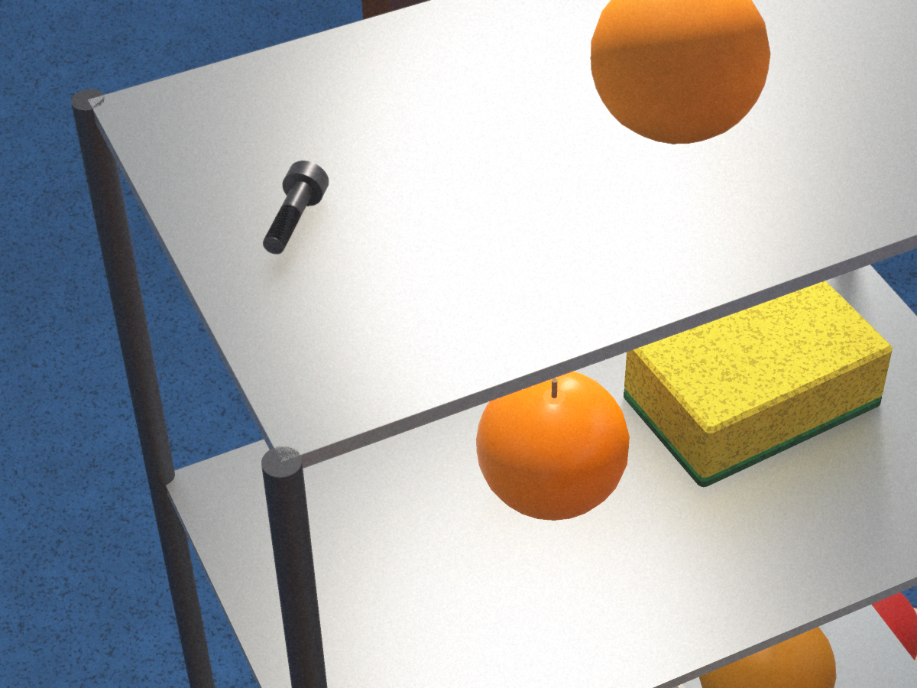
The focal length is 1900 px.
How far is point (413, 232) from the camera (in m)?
0.672
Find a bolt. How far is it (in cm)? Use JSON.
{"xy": [299, 195], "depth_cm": 67.0}
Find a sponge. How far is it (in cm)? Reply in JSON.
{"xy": [757, 381], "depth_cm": 86.7}
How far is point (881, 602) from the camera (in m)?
1.297
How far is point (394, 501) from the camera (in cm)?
87.4
